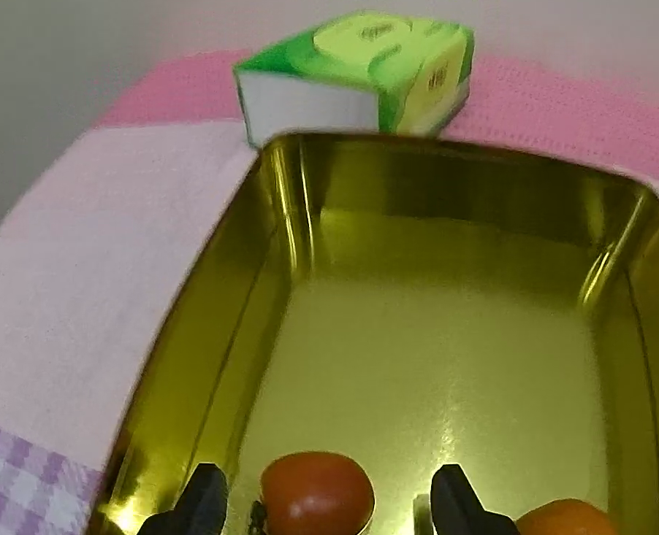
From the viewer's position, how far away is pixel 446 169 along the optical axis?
0.632 feet

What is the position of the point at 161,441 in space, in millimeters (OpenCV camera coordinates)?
(-50, 50, 120)

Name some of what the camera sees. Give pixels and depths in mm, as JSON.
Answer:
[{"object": "green tissue pack", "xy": [361, 74], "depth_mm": 207}, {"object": "red tomato", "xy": [317, 504], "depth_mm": 108}]

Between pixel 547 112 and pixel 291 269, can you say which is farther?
pixel 547 112

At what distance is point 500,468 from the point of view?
13.4cm

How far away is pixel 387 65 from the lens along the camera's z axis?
21.3 centimetres

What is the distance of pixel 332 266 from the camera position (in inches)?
7.92

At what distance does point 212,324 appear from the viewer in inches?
5.98

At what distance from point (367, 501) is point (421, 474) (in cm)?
2.9

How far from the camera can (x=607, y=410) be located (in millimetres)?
144

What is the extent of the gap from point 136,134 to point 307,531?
31.8 cm

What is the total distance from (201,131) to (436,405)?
0.25m

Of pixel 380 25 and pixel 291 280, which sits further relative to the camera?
pixel 380 25

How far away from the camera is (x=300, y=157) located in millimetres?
200

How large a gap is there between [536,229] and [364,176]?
0.280ft

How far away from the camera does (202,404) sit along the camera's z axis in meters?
0.15

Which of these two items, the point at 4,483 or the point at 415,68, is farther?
the point at 415,68

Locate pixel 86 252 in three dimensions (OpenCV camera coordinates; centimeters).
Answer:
(-13.7, -1.4, 23.2)
